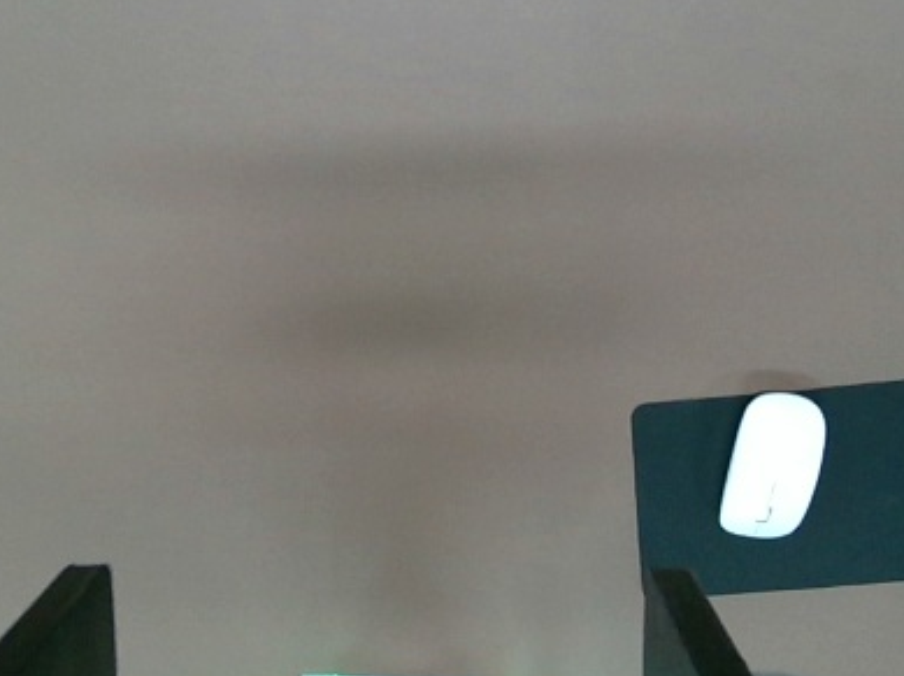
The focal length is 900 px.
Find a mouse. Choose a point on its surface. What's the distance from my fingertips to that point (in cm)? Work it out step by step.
Where the fingertips would meet: pixel (380, 587), depth ≈ 16.4 cm
Mouse: pixel (784, 428), depth ≈ 59.5 cm
Ahead = object depth - fingertip depth = 59.5 - 16.4 = 43.1 cm
Right of the fingertips ≈ 24.1 cm
Down from the fingertips ≈ 5.8 cm
Straight-line distance = √(ahead² + right² + down²) = √(43.1² + 24.1² + 5.8²) = 49.7 cm
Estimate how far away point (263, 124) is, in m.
0.57
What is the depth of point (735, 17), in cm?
53.2
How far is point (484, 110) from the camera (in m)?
0.56
